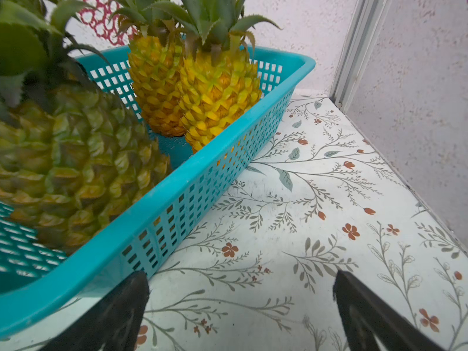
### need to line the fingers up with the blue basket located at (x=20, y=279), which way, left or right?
left

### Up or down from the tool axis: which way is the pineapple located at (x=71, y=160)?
up

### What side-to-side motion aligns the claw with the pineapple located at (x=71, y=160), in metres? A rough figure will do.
0.09 to the left

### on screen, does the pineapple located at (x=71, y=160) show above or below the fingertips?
above

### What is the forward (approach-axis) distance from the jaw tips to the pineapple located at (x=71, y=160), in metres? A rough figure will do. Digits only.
0.03

